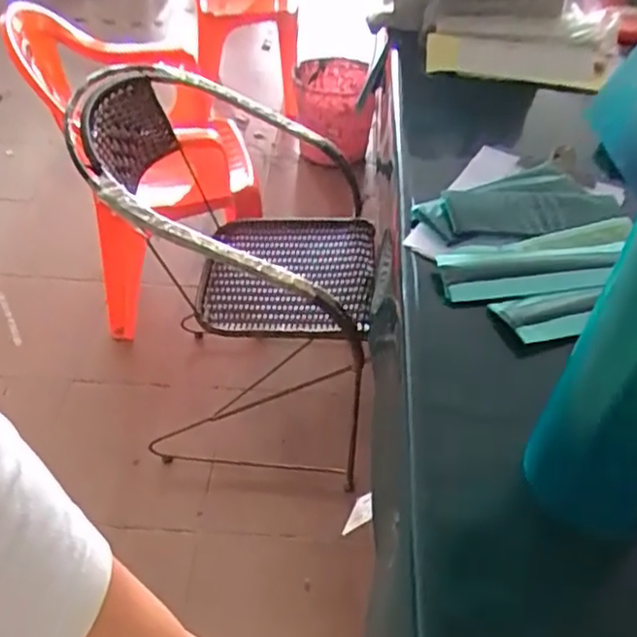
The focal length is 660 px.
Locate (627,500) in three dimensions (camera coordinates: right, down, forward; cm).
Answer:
(26.3, 15.5, 56.2)

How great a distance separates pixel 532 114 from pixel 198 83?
2.337ft

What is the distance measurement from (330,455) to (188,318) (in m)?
0.60

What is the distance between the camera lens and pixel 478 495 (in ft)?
2.02

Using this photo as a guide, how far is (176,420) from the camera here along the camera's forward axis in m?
1.70

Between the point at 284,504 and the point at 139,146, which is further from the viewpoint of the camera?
the point at 284,504

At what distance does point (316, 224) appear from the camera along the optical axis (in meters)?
1.53

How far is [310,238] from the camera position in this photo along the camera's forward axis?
1.54 metres

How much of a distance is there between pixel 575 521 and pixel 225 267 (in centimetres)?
93.8

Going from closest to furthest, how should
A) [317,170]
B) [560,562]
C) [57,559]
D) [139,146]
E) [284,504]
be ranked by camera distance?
1. [57,559]
2. [560,562]
3. [139,146]
4. [284,504]
5. [317,170]

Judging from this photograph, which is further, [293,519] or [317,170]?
[317,170]

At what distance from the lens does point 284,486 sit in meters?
1.48

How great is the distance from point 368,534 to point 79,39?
1492 millimetres

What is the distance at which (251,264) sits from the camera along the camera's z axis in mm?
1076

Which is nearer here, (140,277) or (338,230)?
(338,230)

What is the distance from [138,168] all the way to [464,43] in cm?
68.8

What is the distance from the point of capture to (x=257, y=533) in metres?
1.39

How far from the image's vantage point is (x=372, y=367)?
1.24m

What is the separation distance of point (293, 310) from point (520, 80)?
2.509 ft

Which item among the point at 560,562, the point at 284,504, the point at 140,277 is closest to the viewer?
the point at 560,562

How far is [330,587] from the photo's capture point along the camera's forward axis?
50.56 inches

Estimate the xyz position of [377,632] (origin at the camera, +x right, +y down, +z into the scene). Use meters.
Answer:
(0.055, 0.296, 0.622)

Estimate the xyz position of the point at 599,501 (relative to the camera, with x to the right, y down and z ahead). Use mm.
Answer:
(243, 158, 572)
